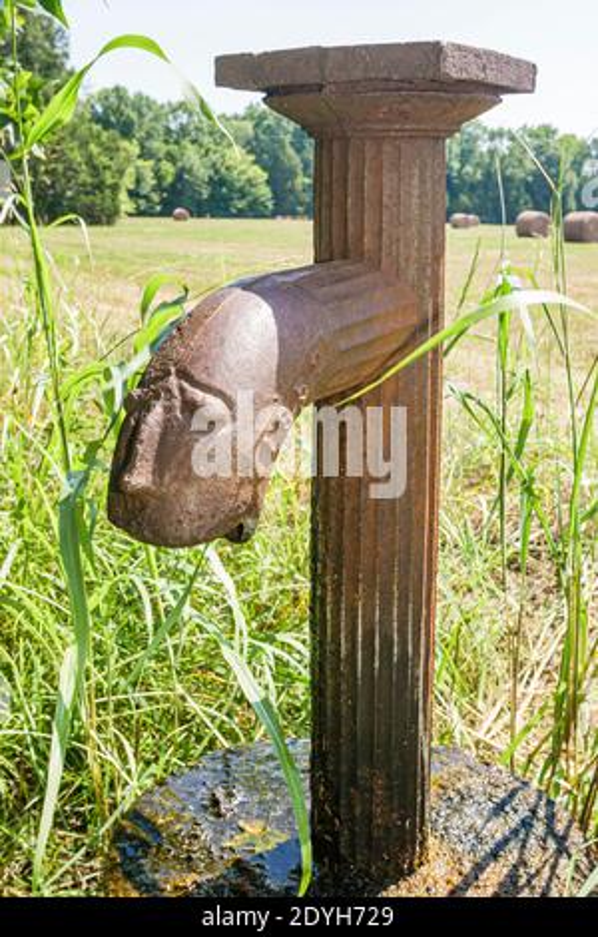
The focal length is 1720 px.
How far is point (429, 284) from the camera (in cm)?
166.2
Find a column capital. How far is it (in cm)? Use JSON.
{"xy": [379, 86], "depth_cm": 157.0}
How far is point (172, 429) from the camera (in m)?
1.402
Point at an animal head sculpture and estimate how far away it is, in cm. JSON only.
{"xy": [248, 393], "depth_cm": 142.3}
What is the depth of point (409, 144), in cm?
162.9
